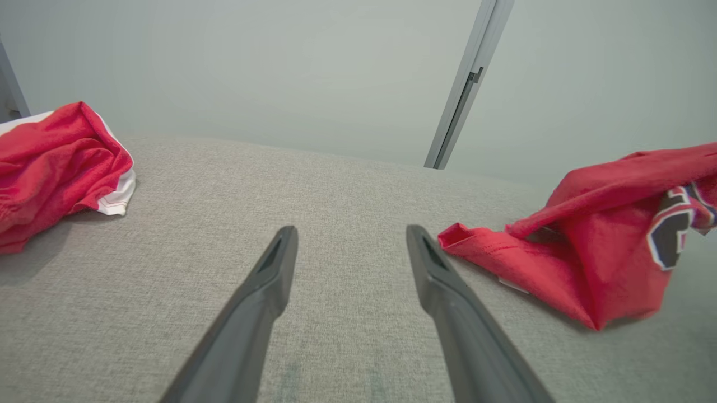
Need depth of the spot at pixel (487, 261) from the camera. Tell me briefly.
It's about 22.4 cm away.

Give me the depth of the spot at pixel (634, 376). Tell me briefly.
Depth: 18.6 cm.

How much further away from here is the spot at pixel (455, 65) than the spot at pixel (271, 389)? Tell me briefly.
The gap is 44.6 cm.

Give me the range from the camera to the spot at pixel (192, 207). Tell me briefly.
24.7 cm.

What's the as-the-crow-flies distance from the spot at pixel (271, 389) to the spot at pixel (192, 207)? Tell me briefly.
My estimate is 17.2 cm.

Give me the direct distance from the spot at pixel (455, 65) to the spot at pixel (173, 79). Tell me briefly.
I'd say 59.4 cm.

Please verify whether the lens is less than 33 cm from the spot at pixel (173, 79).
no

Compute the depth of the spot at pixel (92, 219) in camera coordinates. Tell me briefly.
The spot at pixel (92, 219) sits about 21.6 cm away.

